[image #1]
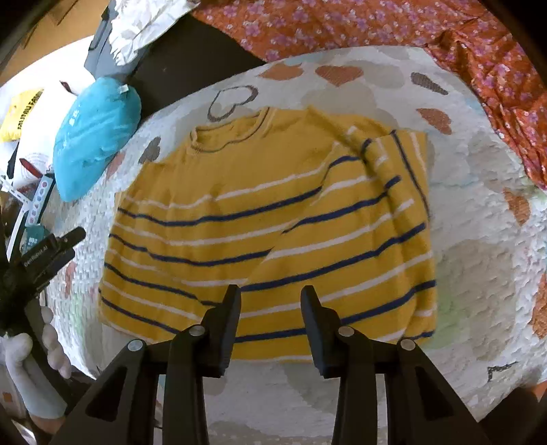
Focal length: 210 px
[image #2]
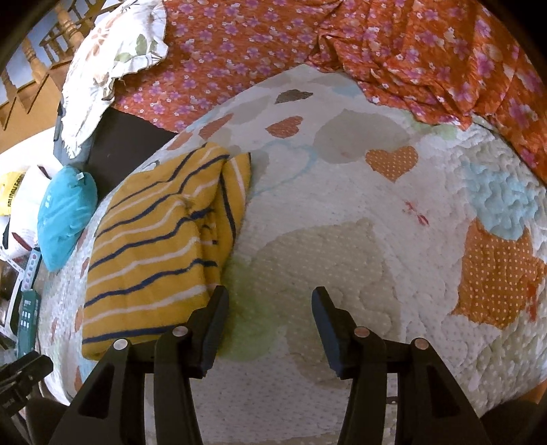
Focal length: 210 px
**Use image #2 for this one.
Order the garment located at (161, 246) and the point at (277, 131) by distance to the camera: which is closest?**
the garment located at (161, 246)

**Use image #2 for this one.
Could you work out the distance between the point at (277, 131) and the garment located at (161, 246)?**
roughly 217 millimetres

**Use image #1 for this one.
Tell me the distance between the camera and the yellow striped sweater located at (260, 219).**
roughly 176 millimetres

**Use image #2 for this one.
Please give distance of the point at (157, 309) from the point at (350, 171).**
roughly 198 millimetres

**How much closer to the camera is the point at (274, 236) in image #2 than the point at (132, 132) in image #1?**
240 millimetres

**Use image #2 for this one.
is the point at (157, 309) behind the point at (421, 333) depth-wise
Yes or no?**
yes

